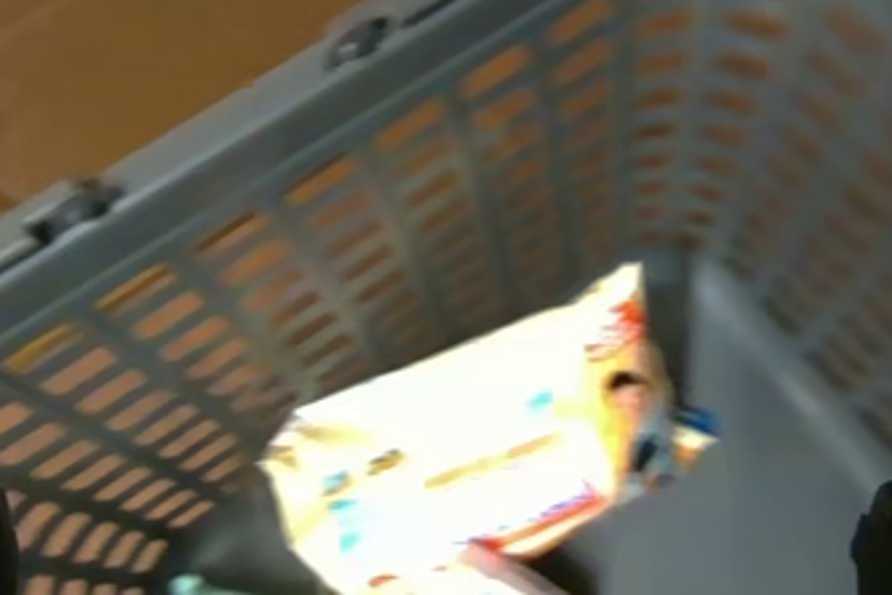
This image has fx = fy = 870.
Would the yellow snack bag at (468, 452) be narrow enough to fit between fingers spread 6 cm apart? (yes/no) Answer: No
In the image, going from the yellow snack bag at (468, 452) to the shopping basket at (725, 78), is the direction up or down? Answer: Up
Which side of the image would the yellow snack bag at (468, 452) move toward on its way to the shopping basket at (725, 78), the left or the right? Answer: Right
